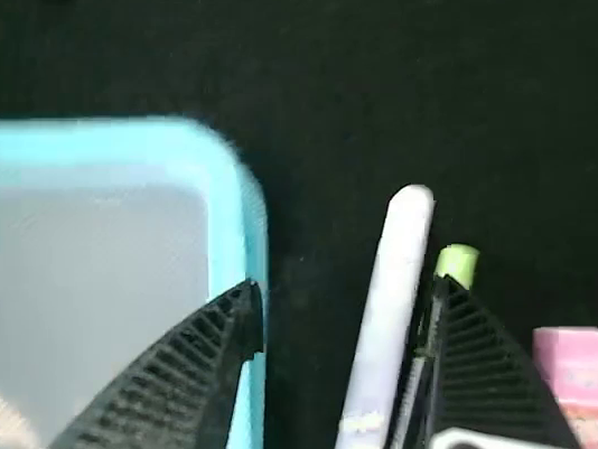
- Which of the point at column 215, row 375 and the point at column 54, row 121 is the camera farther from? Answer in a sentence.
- That would be the point at column 54, row 121.
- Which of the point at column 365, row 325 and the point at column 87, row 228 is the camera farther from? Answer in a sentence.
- That would be the point at column 87, row 228.
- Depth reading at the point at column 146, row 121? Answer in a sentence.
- The depth is 170 millimetres.
